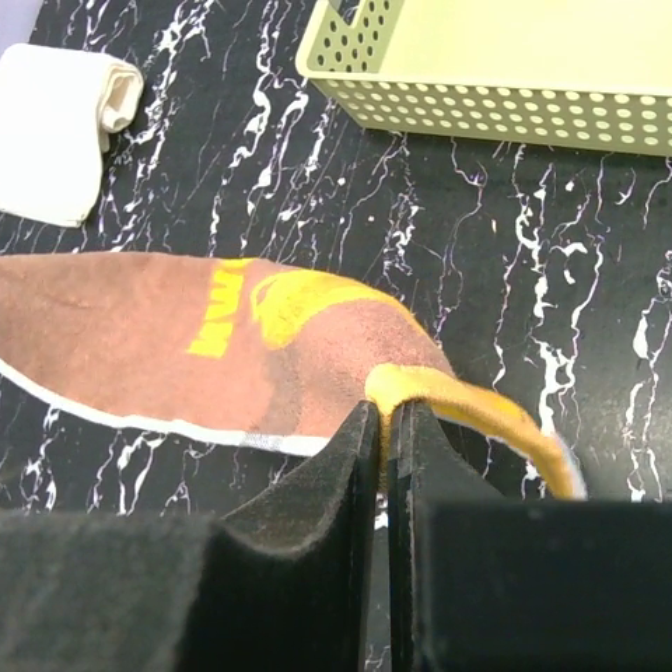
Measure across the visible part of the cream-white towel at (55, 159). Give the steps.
Physical size: about 17.5 cm
Opposite edges: (45, 221), (73, 51)
Size in the image = sqrt((73 - 45)^2 + (221 - 51)^2) = 172 px
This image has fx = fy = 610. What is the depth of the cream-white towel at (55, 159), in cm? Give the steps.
Distance = focal length * physical size / size in the image = 610 * 17.5 / 172 = 62.1 cm
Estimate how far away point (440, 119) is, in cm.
44.5
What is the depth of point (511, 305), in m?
0.422
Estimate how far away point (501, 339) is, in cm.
41.8
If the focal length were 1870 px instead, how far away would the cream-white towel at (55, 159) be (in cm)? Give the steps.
Distance = focal length * physical size / size in the image = 1870 * 17.5 / 172 = 190.3 cm
